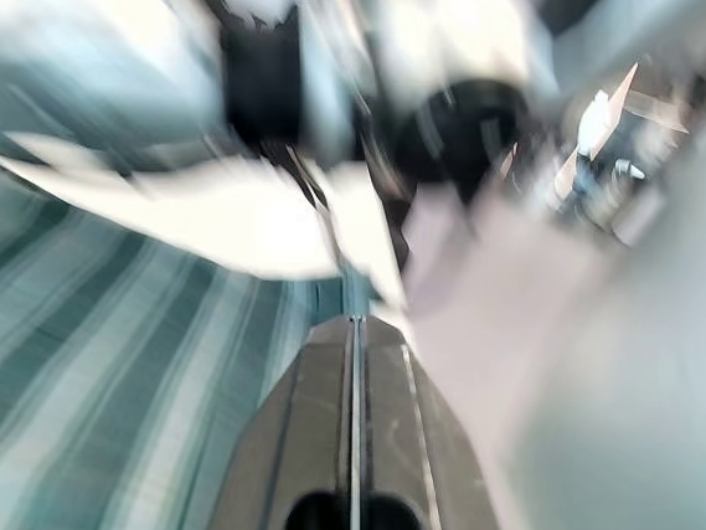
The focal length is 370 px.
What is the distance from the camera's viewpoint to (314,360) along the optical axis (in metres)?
0.071

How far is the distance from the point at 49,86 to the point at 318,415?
0.658 ft

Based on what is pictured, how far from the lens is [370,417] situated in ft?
0.198

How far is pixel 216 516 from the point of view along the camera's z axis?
0.172 feet

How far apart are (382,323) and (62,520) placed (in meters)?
0.129

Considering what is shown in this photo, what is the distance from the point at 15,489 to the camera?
0.116 metres

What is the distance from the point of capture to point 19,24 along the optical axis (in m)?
0.160

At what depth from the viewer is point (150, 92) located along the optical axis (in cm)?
17.7

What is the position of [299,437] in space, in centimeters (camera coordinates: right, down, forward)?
(-0.8, 2.7, 5.8)

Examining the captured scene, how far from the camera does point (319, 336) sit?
0.079 m

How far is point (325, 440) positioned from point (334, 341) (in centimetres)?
2.2

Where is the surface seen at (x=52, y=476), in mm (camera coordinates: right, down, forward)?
(-106, 74, 125)

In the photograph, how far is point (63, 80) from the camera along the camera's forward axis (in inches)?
6.68

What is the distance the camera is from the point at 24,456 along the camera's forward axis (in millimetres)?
125

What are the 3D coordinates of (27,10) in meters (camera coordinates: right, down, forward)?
(-0.138, -0.108, 0.160)
